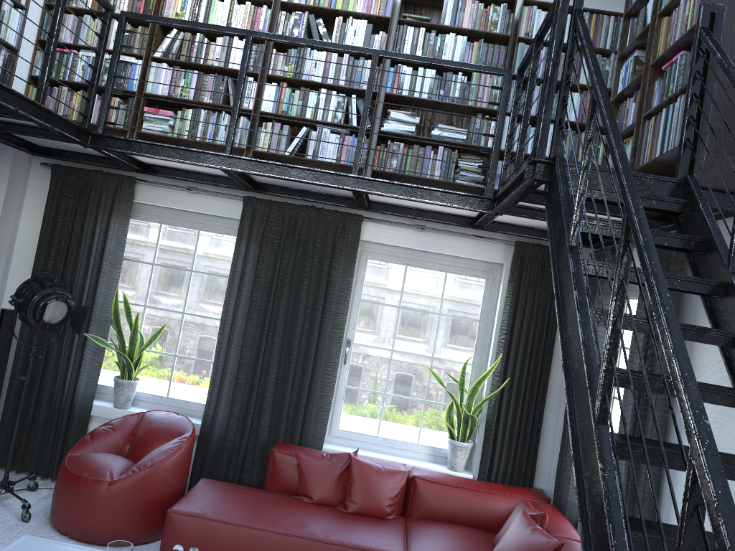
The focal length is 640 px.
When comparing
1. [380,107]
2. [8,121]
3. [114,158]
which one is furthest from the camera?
[380,107]

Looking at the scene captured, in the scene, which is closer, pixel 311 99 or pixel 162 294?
pixel 311 99

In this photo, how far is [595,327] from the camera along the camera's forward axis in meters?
1.88

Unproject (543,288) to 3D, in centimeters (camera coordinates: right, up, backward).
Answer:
(131, -28, -472)

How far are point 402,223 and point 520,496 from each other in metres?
2.11

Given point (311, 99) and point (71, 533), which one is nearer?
point (71, 533)

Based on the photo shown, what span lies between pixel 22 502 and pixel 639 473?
12.1 feet

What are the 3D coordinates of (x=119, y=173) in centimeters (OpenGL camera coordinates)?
(-197, 60, -505)

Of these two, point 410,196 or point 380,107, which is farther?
point 380,107

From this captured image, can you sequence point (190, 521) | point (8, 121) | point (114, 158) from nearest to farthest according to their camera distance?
point (190, 521), point (8, 121), point (114, 158)

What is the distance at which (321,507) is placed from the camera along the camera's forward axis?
4137 millimetres

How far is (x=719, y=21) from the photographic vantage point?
2848 mm

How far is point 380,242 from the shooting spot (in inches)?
194

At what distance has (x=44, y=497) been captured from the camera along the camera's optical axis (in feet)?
14.7

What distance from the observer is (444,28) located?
476 centimetres

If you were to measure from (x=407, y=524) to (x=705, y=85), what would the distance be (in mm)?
3176

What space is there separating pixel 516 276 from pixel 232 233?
2245mm

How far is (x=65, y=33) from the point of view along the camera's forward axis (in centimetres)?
489

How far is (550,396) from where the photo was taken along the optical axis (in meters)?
4.77

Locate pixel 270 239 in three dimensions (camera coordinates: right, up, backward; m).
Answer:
(-0.74, 0.08, -4.86)

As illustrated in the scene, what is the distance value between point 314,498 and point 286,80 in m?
3.00

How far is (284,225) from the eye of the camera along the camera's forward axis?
484 cm

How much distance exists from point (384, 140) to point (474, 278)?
1288 millimetres
